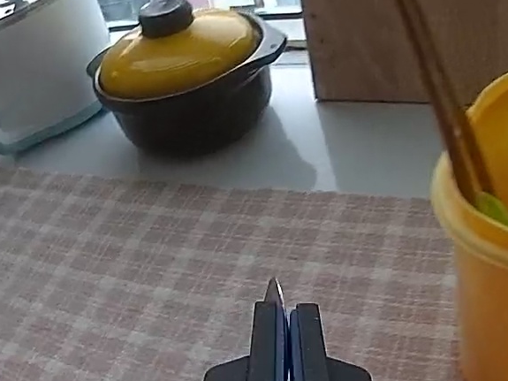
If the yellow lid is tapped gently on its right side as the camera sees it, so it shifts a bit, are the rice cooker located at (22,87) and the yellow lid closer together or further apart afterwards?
closer together

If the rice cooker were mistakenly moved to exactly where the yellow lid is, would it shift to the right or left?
right

